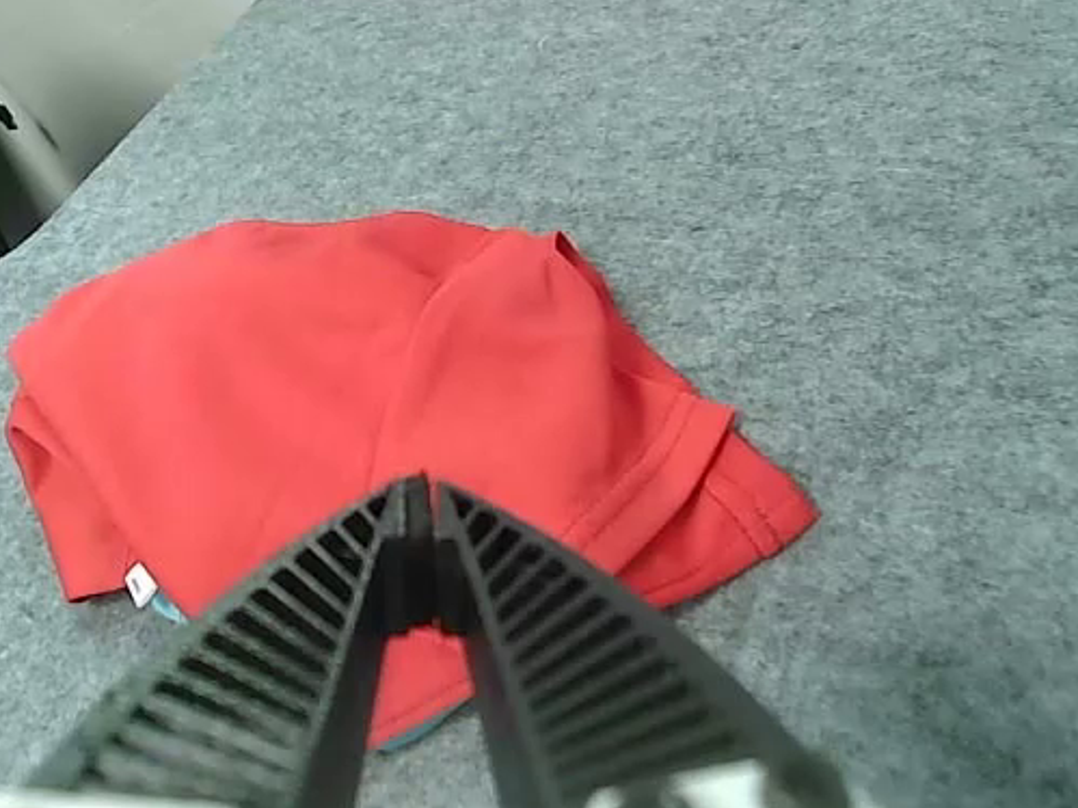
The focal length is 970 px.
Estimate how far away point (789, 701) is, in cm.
22.8
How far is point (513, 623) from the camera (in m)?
0.099
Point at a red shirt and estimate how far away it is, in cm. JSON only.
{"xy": [301, 379], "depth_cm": 28.0}
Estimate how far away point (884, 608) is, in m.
0.235
